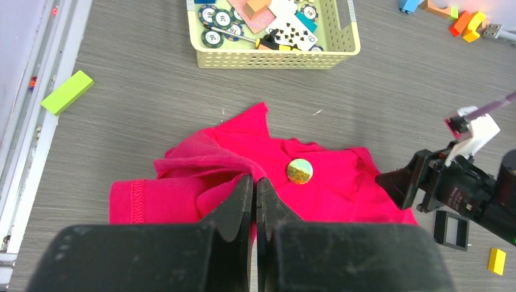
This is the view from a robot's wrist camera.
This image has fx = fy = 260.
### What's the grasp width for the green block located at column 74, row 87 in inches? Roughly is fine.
~1 inch

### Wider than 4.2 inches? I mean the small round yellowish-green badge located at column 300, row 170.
no

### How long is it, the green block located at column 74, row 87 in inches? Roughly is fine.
~3 inches

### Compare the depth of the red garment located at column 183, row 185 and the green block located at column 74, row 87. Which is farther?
the green block

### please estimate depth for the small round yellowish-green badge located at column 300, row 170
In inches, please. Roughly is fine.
~17 inches

